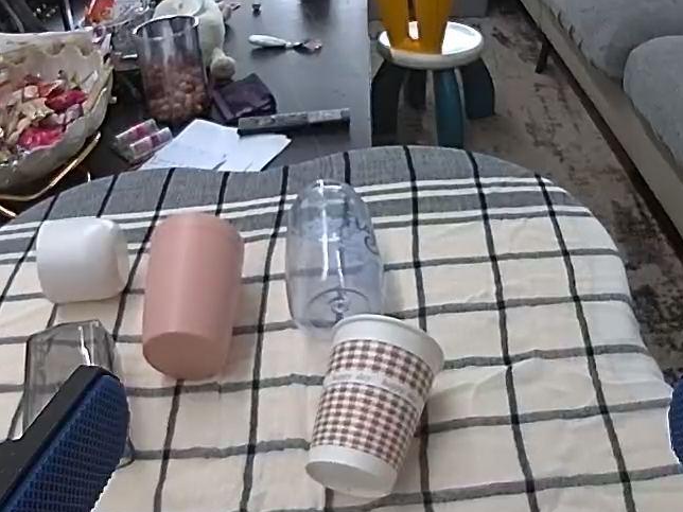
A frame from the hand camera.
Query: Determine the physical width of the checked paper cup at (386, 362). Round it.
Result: About 6 centimeters, judging by the image.
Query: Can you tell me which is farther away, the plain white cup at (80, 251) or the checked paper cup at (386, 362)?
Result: The plain white cup, by depth.
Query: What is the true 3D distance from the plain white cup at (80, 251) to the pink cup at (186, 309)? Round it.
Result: I get 12 centimeters.
